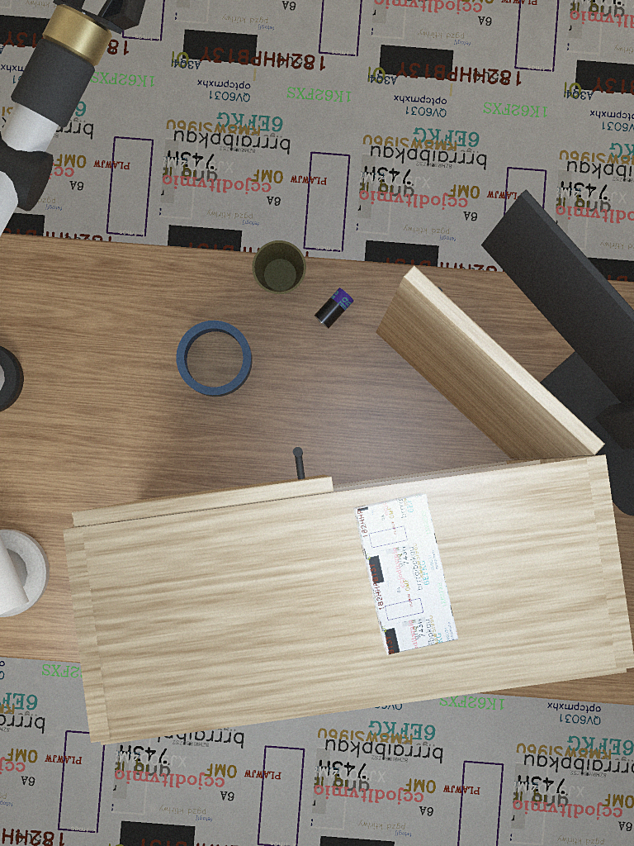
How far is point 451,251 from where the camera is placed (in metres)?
2.89

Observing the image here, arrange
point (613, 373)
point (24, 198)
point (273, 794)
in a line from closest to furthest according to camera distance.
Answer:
point (24, 198), point (613, 373), point (273, 794)

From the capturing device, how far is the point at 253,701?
1435mm

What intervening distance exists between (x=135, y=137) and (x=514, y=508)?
5.449ft

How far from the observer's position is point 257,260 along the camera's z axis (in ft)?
6.50

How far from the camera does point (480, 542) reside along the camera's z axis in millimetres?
1441

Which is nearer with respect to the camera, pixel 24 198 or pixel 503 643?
pixel 503 643

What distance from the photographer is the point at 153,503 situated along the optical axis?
1440 mm

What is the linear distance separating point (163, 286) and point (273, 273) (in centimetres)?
14.7

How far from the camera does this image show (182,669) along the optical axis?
1435 millimetres

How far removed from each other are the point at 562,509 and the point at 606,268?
1529 mm

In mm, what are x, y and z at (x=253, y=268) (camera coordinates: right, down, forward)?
(-80, -197, 1964)

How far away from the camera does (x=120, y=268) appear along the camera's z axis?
6.706 ft

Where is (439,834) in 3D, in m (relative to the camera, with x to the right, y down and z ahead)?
(0.227, 0.759, 2.859)

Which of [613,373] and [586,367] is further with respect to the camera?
[586,367]

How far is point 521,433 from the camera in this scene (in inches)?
68.24

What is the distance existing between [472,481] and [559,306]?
1.548 feet
